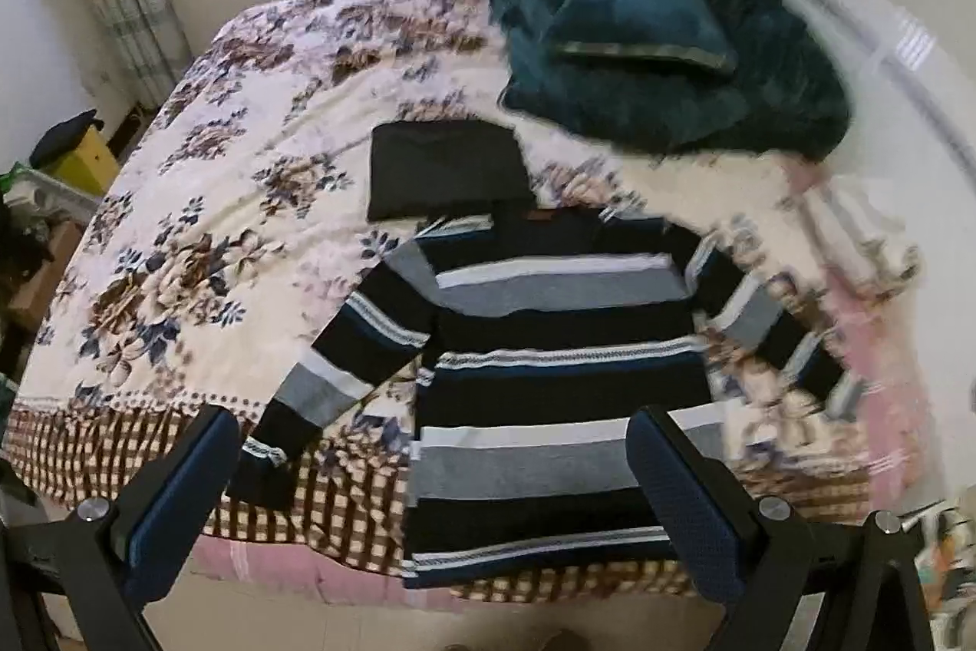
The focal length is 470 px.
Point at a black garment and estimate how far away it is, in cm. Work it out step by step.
Location: (446, 165)
Endpoints: (370, 172), (523, 163)
Span in the image = √((523 - 370)² + (172 - 163)²) = 153 px
Physical span ≈ 27.2 cm
Distance = focal length × physical span / span in the image = 470 × 27.2 / 153 = 83.6 cm
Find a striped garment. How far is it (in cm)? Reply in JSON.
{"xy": [548, 325], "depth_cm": 62.1}
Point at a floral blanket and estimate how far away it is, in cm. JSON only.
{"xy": [228, 242], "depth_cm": 76.6}
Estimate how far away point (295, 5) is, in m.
1.378
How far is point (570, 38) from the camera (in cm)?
80.2
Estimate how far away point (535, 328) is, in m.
0.621
